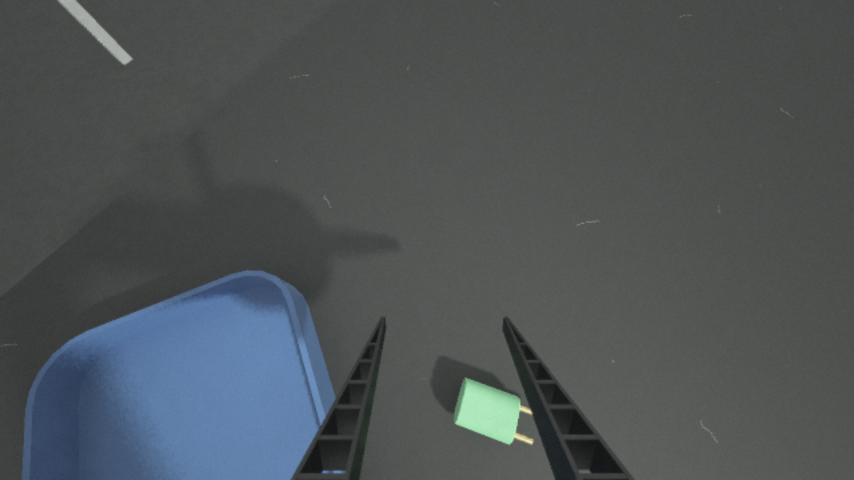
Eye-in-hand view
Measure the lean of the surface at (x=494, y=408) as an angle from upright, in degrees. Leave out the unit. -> 89
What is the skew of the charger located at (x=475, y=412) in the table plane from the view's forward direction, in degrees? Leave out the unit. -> 71
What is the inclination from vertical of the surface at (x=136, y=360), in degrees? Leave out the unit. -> 90
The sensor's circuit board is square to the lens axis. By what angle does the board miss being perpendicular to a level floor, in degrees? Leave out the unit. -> 68
